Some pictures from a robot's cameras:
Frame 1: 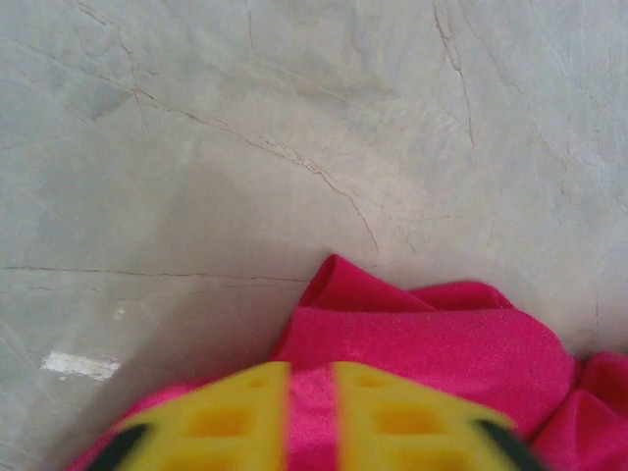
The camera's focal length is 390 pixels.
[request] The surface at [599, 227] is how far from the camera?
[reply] Approx. 194 millimetres
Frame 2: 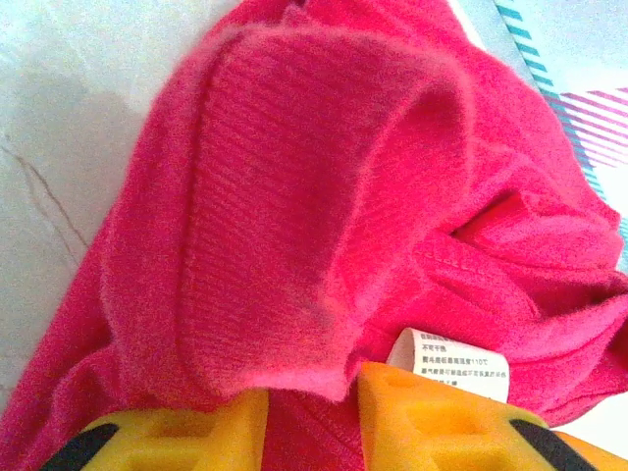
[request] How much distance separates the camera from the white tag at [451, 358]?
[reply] Approx. 105 millimetres
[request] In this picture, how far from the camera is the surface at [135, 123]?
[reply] Approx. 77 millimetres
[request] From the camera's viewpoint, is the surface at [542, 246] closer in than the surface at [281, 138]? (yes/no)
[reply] No
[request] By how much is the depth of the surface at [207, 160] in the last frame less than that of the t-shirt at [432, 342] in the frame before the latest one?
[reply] 79 millimetres
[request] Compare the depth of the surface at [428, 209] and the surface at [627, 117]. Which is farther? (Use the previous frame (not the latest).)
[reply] The surface at [627, 117]
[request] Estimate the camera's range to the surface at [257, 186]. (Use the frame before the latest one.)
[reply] Approx. 119 millimetres
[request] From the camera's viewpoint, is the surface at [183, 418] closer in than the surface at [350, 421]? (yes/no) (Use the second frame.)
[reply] Yes
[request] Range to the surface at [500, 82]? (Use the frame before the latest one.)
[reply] Approx. 142 millimetres
